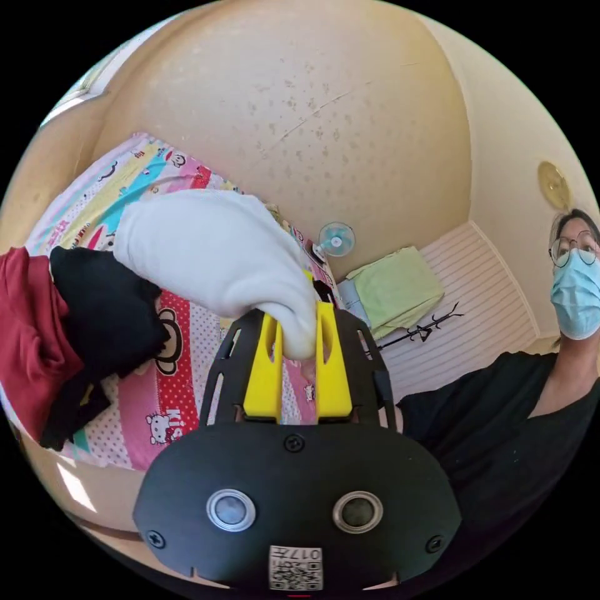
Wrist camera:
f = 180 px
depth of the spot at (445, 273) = 1895 mm
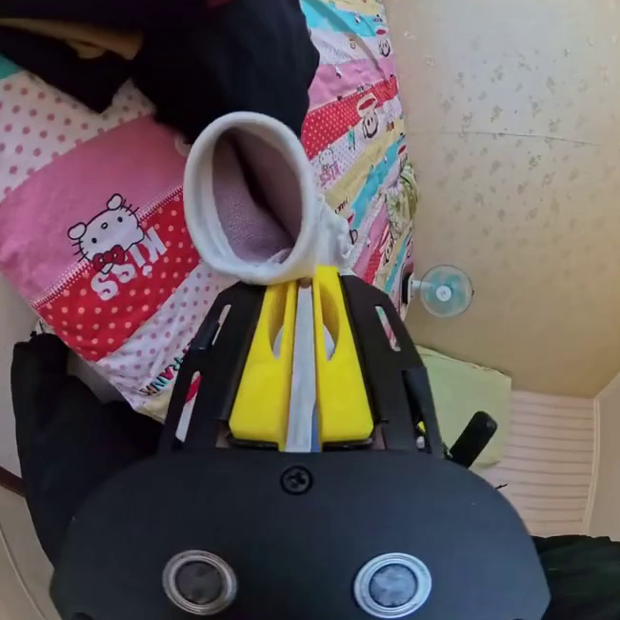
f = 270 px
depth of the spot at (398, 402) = 71 mm
